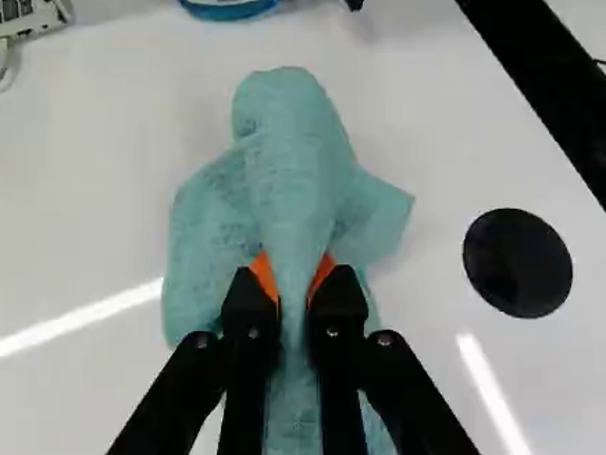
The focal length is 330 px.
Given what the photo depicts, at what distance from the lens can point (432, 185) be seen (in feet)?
0.96

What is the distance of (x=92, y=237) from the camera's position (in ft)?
0.89

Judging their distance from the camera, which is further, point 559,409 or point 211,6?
point 211,6

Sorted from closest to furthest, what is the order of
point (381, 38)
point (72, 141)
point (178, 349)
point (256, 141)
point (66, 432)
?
1. point (178, 349)
2. point (256, 141)
3. point (66, 432)
4. point (72, 141)
5. point (381, 38)

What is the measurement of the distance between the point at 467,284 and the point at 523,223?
74 millimetres

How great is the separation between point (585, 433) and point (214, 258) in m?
0.29

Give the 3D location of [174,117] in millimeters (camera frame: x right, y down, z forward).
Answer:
(-121, -104, 302)

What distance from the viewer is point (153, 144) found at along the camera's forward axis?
0.969 ft

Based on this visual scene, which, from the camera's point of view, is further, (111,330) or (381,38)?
(381,38)

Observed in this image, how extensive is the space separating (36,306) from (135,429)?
8.87 inches

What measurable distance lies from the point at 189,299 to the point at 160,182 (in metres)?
0.14

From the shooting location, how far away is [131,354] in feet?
0.83

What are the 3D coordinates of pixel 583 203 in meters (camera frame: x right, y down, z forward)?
(0.246, -0.021, 0.294)

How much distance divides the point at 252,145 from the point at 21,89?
11.48 inches

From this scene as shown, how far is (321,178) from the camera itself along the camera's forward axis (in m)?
0.16

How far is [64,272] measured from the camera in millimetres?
265

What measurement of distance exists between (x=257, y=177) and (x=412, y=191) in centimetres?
17.2

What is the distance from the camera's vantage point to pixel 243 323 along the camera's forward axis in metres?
0.13

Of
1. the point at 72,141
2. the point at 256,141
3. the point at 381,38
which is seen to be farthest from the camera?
the point at 381,38

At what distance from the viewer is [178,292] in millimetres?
188

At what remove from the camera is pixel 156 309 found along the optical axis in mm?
261

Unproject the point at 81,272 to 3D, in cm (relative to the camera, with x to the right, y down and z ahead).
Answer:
(-17.8, 3.5, 26.5)

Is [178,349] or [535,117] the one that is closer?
[178,349]
